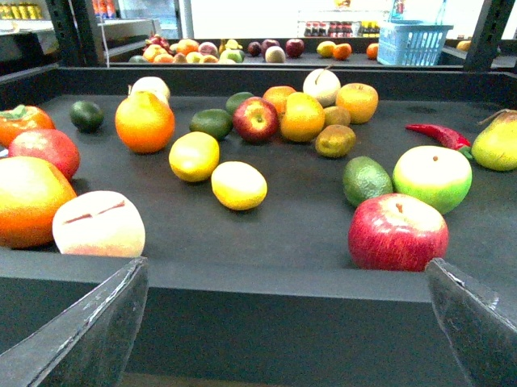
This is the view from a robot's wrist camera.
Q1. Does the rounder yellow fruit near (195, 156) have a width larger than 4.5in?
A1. Nope

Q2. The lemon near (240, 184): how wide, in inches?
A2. 2.7in

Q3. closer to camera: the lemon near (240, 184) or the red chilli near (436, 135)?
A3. The lemon

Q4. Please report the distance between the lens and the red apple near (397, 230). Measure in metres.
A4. 0.254m

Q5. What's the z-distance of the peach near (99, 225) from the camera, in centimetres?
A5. 27.3cm

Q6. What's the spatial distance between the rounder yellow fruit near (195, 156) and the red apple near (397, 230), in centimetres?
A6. 28.7cm

